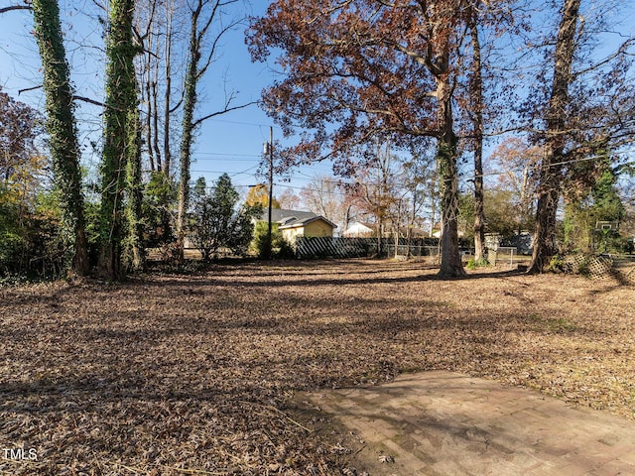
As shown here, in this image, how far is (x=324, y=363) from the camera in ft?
11.6

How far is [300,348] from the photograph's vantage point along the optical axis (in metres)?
3.96

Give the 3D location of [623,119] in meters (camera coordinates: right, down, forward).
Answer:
(5.99, -2.32, 6.57)

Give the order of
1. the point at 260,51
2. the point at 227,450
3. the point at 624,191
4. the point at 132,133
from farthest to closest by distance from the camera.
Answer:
the point at 624,191
the point at 260,51
the point at 132,133
the point at 227,450

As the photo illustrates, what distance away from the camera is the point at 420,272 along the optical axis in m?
12.4

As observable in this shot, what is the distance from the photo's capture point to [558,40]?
8.48 m

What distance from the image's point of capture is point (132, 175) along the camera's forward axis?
887cm

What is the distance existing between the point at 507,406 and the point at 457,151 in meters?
8.65

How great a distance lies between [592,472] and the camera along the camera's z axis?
1828 millimetres

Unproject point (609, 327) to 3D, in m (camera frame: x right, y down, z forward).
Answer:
(4.55, 1.40, 5.23)

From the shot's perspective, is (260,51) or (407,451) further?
(260,51)

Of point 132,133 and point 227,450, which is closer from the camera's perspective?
point 227,450

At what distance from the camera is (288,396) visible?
271 centimetres

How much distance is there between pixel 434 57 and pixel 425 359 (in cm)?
878

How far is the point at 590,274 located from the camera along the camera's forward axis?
9.38m

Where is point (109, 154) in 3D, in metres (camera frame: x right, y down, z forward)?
(-4.76, -1.92, 7.69)

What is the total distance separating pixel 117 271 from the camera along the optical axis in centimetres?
793

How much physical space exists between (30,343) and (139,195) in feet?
20.6

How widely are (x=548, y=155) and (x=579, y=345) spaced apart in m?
6.81

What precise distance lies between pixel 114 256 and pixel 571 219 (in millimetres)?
13993

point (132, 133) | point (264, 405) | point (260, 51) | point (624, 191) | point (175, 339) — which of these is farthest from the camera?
point (624, 191)

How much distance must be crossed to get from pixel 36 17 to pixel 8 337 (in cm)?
677
